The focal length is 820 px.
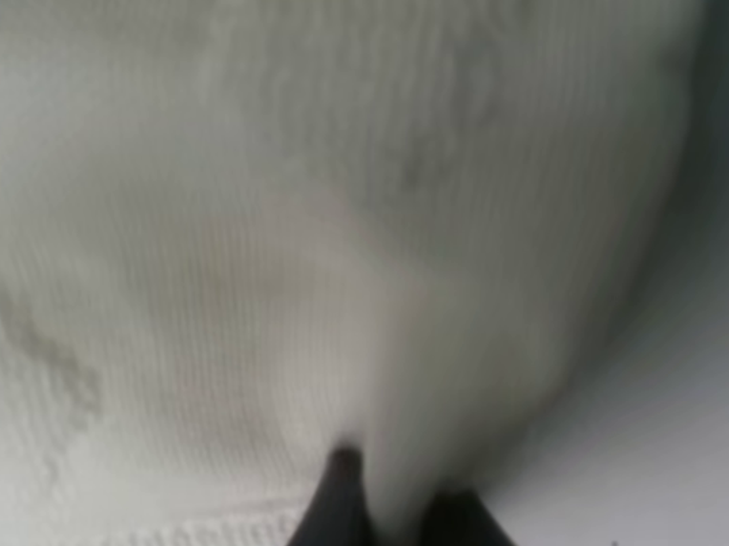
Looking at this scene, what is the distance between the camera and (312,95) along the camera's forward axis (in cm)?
10.2

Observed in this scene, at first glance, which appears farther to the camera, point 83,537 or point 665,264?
point 83,537

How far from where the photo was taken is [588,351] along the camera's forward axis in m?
0.11

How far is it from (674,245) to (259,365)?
5.8cm

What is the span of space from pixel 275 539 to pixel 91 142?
6.5cm

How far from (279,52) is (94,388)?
0.06 m

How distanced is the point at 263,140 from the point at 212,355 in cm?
3.2

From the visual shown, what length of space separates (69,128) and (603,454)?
3.35 inches

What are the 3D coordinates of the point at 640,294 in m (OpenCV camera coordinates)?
(0.036, 0.003, 0.110)

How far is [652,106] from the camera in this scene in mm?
100

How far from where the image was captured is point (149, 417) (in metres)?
0.12

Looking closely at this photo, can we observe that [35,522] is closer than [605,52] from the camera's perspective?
No

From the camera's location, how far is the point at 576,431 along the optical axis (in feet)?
0.39

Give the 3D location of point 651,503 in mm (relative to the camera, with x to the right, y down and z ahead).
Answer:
(41, 33, 121)

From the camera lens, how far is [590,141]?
102 mm

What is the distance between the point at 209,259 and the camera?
11.1 centimetres

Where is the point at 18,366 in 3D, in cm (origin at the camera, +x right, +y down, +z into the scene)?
(-5.0, 1.3, 11.9)

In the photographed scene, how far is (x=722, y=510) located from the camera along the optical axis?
0.12 meters

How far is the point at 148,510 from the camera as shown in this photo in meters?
0.13

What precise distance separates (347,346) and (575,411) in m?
0.03

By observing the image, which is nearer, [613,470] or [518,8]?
[518,8]
